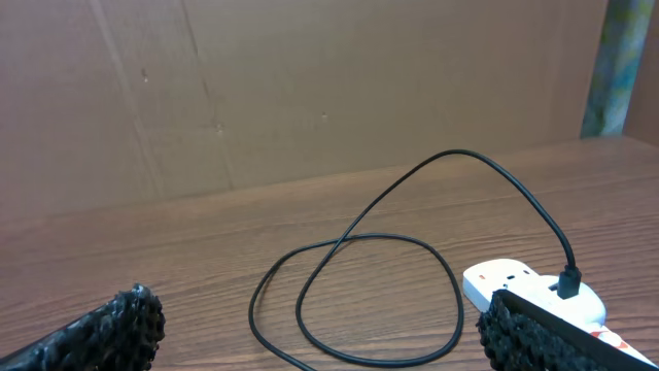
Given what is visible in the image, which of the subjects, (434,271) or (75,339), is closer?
(75,339)

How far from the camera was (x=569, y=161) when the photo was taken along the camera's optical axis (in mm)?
542

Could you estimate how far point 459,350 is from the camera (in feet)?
0.90

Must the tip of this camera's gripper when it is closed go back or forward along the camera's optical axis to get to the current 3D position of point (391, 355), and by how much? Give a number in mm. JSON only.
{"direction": "forward", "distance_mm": 188}

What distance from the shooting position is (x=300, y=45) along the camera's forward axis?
1.807 ft

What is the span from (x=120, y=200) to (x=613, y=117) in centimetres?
94.9

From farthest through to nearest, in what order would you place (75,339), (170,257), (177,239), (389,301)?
(177,239)
(170,257)
(389,301)
(75,339)

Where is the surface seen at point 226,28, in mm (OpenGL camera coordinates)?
(-162, 252, -538)

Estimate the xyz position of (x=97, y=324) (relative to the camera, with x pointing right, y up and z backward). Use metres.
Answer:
(-0.049, -0.030, -0.071)

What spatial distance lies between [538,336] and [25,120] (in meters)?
0.78

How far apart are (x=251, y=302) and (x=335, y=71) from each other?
39.7 cm

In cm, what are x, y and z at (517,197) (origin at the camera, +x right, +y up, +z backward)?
(26.9, -1.9, -46.7)

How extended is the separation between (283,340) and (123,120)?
1.631 feet

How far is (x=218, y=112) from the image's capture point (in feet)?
1.94

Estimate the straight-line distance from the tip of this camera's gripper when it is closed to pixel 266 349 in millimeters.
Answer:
249

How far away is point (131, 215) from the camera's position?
0.61 metres

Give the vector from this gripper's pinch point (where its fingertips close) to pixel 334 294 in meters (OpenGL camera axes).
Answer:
(0.008, -0.082, -0.261)

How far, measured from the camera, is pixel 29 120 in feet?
1.91

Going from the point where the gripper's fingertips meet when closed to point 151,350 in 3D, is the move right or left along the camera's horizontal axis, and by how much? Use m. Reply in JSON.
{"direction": "left", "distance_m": 0.047}

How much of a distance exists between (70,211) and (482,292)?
0.74 meters

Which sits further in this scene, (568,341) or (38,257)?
(38,257)

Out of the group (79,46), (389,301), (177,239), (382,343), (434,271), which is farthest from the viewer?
(79,46)

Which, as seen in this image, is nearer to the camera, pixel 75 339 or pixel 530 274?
pixel 75 339

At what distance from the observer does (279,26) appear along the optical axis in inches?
21.19

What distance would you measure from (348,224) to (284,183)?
0.20 meters

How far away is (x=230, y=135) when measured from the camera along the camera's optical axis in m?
0.61

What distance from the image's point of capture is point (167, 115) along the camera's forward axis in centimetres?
58.9
